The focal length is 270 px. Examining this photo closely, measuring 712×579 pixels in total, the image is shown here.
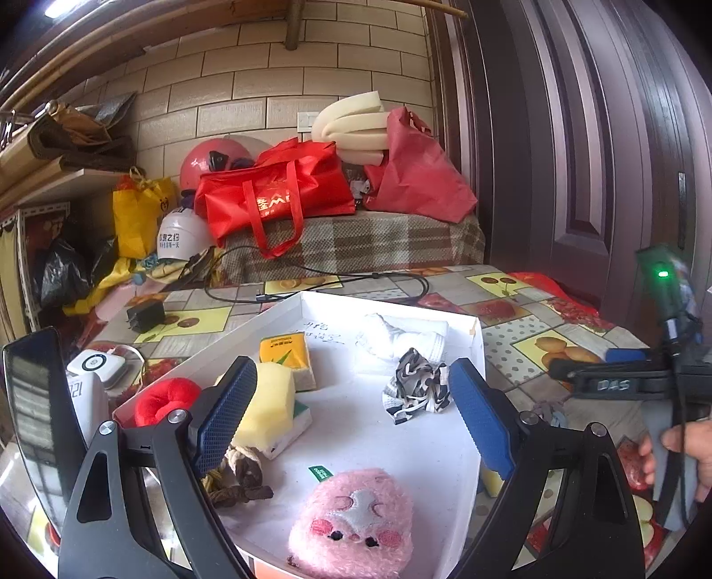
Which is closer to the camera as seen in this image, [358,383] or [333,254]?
[358,383]

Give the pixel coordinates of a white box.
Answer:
(475, 352)

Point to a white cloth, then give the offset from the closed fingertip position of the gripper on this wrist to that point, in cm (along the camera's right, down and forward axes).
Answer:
(392, 336), offset (3.6, 0.6, 11.6)

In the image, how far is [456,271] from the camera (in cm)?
60.9

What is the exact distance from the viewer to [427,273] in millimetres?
604

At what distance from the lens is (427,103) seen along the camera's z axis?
3.028 feet

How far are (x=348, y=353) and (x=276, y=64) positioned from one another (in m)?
1.075

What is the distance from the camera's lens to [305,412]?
0.621 feet

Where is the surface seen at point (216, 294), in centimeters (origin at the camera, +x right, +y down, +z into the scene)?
(-27.2, 0.5, 50.4)

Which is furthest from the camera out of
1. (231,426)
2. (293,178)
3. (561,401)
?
(293,178)

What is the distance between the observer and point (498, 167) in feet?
2.230

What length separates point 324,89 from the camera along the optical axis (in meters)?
0.831

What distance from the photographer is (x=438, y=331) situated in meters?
0.275

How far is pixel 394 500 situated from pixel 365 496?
0.60 inches

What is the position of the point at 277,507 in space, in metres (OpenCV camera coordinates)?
(-0.048, 0.138, 0.131)

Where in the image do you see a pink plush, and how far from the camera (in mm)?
(354, 526), 92 mm

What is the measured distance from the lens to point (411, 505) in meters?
0.109

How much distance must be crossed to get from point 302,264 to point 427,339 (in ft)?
1.629

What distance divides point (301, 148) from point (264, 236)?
26.5 cm

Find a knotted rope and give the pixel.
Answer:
(236, 481)

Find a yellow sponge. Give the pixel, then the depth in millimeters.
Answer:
[272, 401], 162 millimeters

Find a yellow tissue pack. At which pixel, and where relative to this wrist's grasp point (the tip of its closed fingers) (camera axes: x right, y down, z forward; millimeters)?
(287, 356), offset (-61, 27, 120)

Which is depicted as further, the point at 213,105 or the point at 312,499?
the point at 213,105
